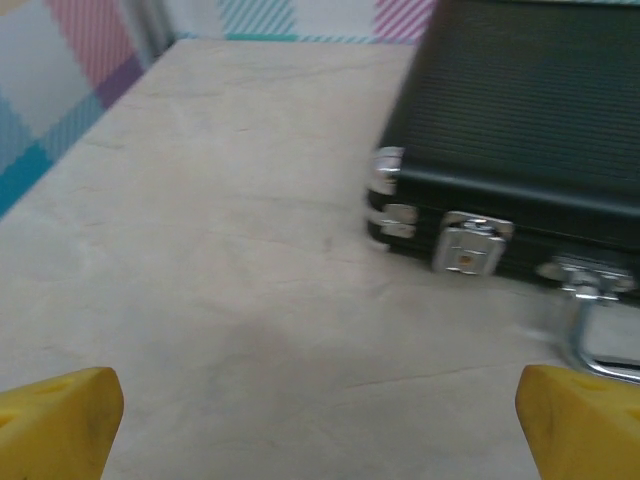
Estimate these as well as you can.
Looking down the gripper's axis, how far ahead of the tips is the black case near column 514, row 122?
a. 12 centimeters b. 23 centimeters c. 43 centimeters

a

hmm, the black case near column 514, row 122... left of my hand or right?
a. left b. right

b

